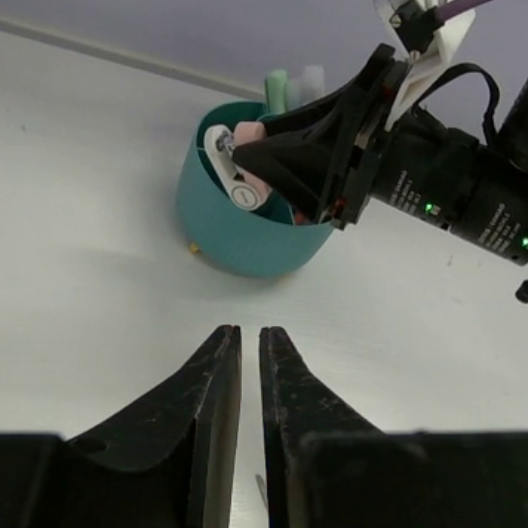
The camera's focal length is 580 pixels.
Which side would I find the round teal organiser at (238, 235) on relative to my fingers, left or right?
Pretty sure it's left.
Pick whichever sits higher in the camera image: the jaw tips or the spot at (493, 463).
In the camera image, the jaw tips appear higher than the spot at (493, 463).
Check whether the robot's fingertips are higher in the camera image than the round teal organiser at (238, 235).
No.
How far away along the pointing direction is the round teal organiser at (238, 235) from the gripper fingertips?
Around 24.2 centimetres forward.
